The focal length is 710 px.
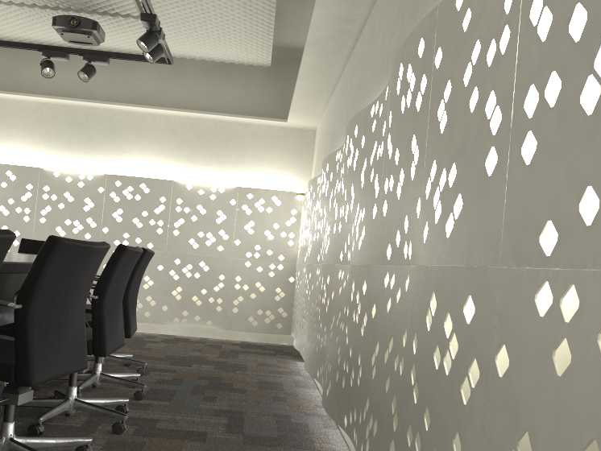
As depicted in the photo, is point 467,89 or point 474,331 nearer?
point 474,331

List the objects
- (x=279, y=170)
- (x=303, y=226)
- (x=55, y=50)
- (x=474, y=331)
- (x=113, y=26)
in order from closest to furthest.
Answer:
(x=474, y=331) < (x=55, y=50) < (x=113, y=26) < (x=303, y=226) < (x=279, y=170)

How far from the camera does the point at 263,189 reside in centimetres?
649

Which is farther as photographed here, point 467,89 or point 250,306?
point 250,306

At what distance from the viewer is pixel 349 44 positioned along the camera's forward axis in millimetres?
4117

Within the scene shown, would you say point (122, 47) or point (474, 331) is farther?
point (122, 47)

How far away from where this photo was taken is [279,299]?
6.47 m

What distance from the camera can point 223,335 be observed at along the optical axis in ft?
21.5

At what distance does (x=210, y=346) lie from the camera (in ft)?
19.4

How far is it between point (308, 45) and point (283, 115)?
8.26ft

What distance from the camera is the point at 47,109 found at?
6.57m

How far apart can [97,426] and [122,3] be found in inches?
130

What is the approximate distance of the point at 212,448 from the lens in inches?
108

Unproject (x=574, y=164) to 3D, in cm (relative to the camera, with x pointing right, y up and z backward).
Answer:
(36, 8, -95)

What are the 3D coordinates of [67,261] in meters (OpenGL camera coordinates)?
(-0.71, -0.11, -2.16)

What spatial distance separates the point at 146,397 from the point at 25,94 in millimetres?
3796

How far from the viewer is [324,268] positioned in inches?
149

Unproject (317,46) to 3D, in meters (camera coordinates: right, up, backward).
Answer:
(0.10, 1.04, -4.20)

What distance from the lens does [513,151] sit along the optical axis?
3.79 feet

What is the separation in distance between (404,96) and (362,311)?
0.78 m

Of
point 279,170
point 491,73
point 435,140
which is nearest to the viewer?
point 491,73

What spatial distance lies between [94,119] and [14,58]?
916mm

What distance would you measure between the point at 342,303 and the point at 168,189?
3.65 m
